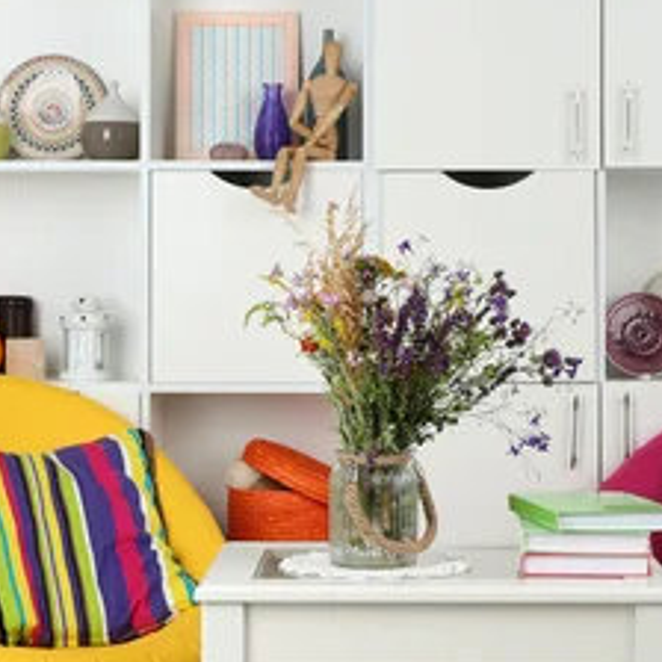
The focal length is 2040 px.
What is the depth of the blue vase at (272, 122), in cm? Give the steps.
Endpoints: (272, 82), (272, 161)
Actual span ≈ 15.8 cm
Span in the image = 161 − 82 = 79 px
Depth = focal length × actual span ÷ span in the image = 2040 × 15.8 ÷ 79 = 408.0 cm
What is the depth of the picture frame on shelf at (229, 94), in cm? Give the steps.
Endpoints: (204, 12), (204, 160)
Actual span ≈ 30.8 cm
Span in the image = 160 − 12 = 148 px
Depth = focal length × actual span ÷ span in the image = 2040 × 30.8 ÷ 148 = 424.5 cm
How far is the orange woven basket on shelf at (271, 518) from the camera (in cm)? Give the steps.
Endpoints: (226, 513), (327, 516)
Actual span ≈ 19.8 cm
Span in the image = √((327 − 226)² + (516 − 513)²) = 101 px
Depth = focal length × actual span ÷ span in the image = 2040 × 19.8 ÷ 101 = 399.9 cm
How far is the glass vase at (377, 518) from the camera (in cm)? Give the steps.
Endpoints: (381, 455), (381, 570)
Actual span ≈ 15.8 cm
Span in the image = 570 − 455 = 115 px
Depth = focal length × actual span ÷ span in the image = 2040 × 15.8 ÷ 115 = 280.3 cm
